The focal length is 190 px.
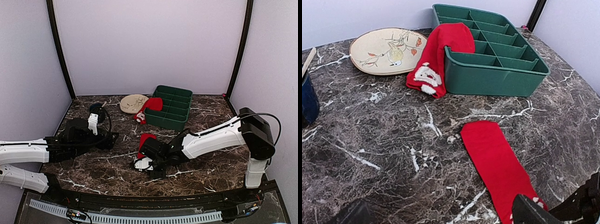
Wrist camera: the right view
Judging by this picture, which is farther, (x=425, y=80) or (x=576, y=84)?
(x=576, y=84)

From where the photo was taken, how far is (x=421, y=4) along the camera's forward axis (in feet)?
1.623

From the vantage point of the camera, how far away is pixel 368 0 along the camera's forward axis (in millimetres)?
404

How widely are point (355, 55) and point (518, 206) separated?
0.409 m

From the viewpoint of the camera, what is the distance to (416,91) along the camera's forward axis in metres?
0.357

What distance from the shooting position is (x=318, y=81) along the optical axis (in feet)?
1.053

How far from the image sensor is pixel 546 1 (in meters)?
0.694

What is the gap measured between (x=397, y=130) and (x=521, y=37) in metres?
0.394

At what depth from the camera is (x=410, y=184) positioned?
9.62 inches

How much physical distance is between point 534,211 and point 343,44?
0.521 m

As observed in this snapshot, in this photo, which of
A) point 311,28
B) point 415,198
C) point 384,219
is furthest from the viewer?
point 311,28

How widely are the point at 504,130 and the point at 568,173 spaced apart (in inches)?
6.36

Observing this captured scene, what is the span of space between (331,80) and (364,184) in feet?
0.767

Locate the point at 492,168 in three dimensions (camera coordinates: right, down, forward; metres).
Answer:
(0.067, 0.088, 0.282)

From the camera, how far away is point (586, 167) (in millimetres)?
325

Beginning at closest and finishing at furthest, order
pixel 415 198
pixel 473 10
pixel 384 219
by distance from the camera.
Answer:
1. pixel 384 219
2. pixel 415 198
3. pixel 473 10

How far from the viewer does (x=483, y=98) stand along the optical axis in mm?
385

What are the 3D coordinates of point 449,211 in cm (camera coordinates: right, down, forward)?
(0.0, 13.6, 23.0)

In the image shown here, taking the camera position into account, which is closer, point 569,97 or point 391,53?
point 391,53

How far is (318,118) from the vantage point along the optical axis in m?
0.270

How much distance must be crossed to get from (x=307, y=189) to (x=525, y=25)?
0.991m

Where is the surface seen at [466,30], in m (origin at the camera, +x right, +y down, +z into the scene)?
(0.037, -0.181, 0.390)

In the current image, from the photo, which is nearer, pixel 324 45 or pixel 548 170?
pixel 548 170
